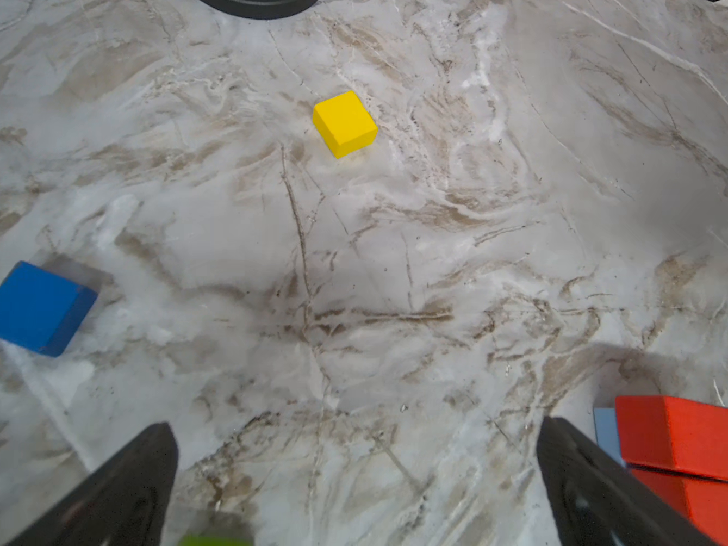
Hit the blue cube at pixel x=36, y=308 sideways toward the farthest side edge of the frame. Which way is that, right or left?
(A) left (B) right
B
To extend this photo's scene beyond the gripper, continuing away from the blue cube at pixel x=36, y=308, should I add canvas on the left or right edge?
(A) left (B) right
B
